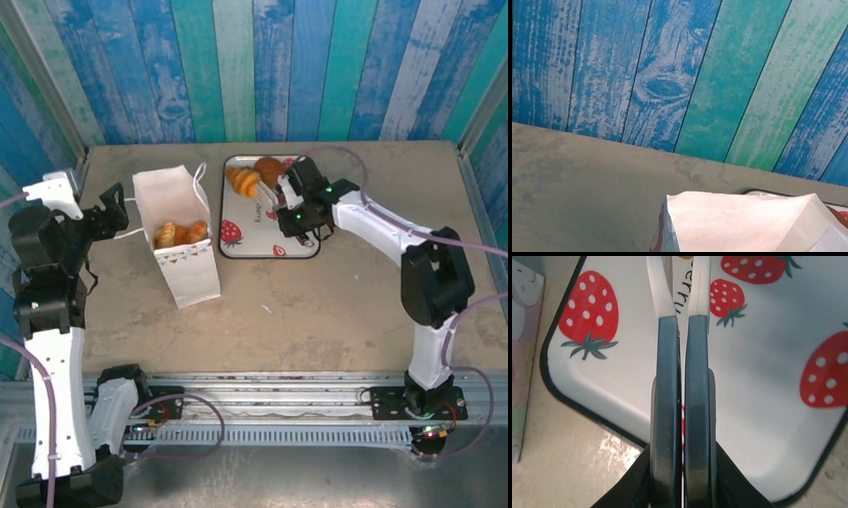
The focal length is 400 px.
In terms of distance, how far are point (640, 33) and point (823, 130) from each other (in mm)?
355

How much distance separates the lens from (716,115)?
2.219 feet

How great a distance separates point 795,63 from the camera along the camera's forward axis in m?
0.62

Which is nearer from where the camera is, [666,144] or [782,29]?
[782,29]

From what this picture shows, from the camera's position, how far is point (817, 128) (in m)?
0.69

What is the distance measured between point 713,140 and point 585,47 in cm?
26.7

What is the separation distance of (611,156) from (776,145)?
29.1 centimetres

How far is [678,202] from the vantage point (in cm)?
25.6

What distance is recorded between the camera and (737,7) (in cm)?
57.1

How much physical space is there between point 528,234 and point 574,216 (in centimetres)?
6.3

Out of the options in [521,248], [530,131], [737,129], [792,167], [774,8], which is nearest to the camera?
[521,248]

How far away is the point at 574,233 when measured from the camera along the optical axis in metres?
0.52

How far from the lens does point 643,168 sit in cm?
64.9

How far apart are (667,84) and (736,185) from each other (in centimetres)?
20.5

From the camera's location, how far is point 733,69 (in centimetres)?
62.8

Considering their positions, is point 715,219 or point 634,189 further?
point 634,189

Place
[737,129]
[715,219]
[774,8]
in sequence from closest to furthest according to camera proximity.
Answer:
[715,219] → [774,8] → [737,129]

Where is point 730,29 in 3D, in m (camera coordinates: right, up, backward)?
(0.074, 0.141, -0.590)

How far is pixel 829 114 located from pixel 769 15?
210mm

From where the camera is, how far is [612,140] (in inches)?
27.65

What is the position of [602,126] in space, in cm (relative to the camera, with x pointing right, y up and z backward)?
(-13.3, -0.1, -68.7)

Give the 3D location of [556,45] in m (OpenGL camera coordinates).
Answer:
(-0.185, 0.120, -0.600)
